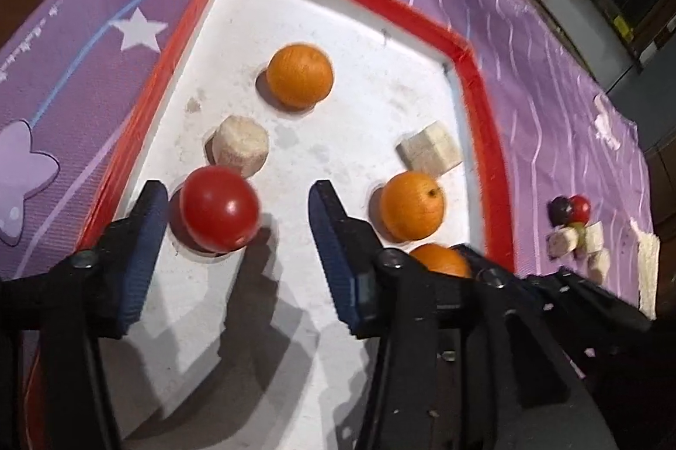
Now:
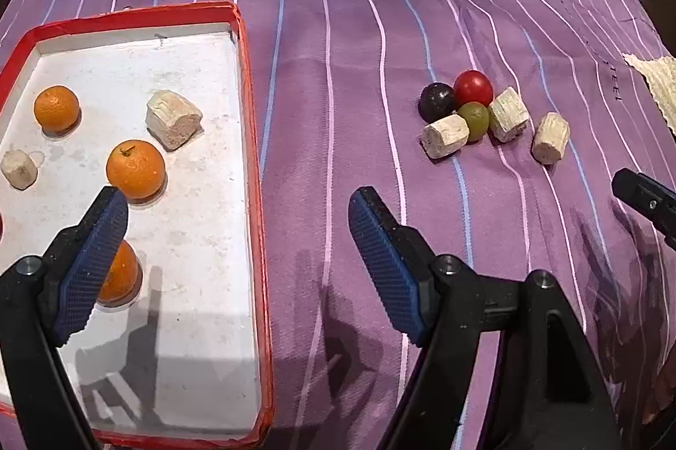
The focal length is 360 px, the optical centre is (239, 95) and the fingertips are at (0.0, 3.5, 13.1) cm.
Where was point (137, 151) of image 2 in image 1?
[441, 195]
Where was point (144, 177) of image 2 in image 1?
[437, 224]
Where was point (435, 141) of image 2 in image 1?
[562, 245]
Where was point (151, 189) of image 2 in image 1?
[429, 234]
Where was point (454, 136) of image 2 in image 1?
[572, 246]
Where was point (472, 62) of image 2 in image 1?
[574, 185]
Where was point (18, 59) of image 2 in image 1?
out of view
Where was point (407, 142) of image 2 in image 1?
[542, 236]
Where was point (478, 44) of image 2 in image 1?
[578, 171]
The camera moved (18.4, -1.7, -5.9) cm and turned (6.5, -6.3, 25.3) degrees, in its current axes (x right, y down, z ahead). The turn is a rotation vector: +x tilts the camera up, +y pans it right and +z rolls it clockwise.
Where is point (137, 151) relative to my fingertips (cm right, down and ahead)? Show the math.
Same point in image 1: (441, 195)
Lens distortion: too large to triangulate
Depth by eye ~ 19.4 cm
Right of the camera ~ -5.7 cm
Down from the camera ~ 3.1 cm
Offset = (right, down, depth) - fingertips = (-5.7, 3.1, 19.4) - (0.0, 3.5, 13.1) = (-5.7, -0.4, 6.3) cm
Would closing now pinch that exact spot? no
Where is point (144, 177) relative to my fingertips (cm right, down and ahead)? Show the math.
Same point in image 1: (437, 224)
Lens distortion: too large to triangulate
Depth by eye ~ 19.0 cm
Right of the camera ~ -5.2 cm
Down from the camera ~ 4.5 cm
Offset = (right, down, depth) - fingertips = (-5.2, 4.5, 19.0) - (0.0, 3.5, 13.1) = (-5.2, 1.0, 5.9) cm
Would closing now pinch that exact spot? no
